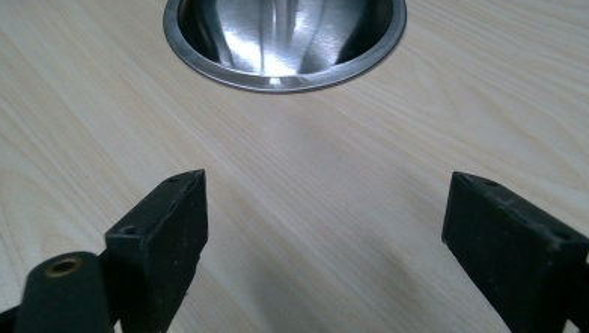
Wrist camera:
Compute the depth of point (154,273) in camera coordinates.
6.3 cm

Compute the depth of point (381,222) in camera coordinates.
13.4 cm

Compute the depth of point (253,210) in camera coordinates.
13.9 cm

